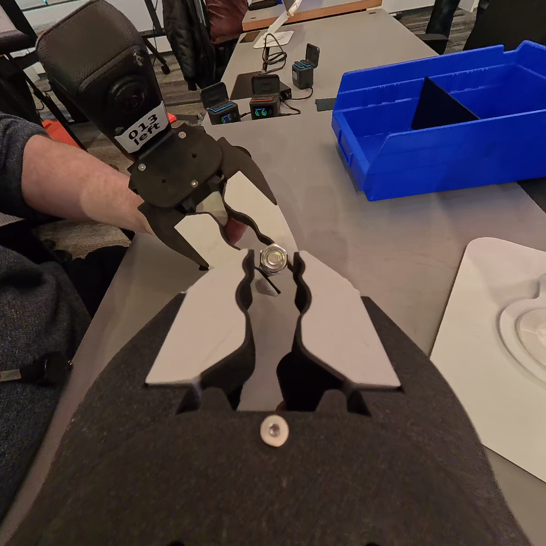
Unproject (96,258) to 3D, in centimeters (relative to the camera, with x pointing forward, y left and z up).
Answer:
(40.0, 30.8, 2.6)

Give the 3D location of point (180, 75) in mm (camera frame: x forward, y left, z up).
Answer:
(3210, 1293, 2772)

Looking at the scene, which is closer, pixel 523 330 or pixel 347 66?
pixel 523 330

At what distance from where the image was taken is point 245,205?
6.93 inches

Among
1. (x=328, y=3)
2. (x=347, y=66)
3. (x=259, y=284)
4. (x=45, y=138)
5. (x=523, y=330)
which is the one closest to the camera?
(x=259, y=284)

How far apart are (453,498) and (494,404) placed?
22.0cm

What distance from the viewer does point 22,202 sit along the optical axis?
12.45 inches

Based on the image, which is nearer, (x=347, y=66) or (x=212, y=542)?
(x=212, y=542)

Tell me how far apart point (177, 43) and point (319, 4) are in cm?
91.3

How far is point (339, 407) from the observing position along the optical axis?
0.056m

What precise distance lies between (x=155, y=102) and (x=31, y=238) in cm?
44.8

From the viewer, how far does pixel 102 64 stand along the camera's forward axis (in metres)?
0.100

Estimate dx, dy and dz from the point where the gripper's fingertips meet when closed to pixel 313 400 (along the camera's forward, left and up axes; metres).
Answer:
(0.065, -0.036, -0.127)

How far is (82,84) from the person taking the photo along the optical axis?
100 mm

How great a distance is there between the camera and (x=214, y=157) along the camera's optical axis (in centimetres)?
17.7

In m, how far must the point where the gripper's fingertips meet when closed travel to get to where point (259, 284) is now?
0.037

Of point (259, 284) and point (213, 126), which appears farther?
point (213, 126)

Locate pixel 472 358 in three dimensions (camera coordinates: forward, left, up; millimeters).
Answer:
(208, -181, -78)

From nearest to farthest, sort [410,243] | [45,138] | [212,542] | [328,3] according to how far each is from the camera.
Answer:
[212,542], [410,243], [45,138], [328,3]

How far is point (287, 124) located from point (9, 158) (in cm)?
46.8

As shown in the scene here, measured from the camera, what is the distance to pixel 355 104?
0.403m

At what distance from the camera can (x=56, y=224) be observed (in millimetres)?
1638

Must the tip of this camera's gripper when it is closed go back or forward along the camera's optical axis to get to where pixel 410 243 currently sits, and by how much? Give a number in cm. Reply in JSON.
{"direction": "forward", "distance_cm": 14.9}

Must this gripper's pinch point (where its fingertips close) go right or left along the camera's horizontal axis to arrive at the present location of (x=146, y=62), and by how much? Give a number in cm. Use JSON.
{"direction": "left", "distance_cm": 6.3}

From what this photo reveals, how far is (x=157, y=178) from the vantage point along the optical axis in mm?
174

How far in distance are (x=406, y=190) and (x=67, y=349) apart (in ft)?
1.567

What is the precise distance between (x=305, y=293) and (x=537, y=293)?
0.953 ft
